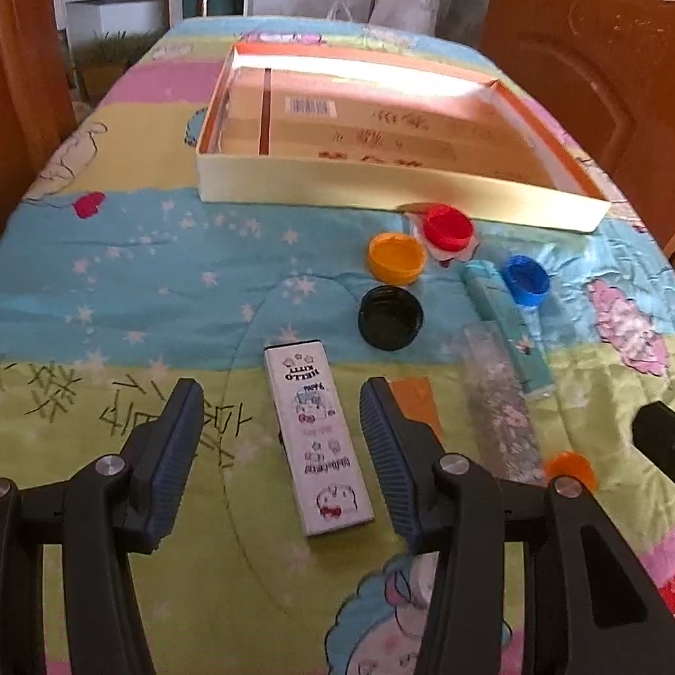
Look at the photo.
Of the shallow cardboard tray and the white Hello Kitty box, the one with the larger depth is the shallow cardboard tray.
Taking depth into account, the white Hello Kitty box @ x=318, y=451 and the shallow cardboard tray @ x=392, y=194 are 6.2 inches apart.
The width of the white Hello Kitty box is 1.0 inches.
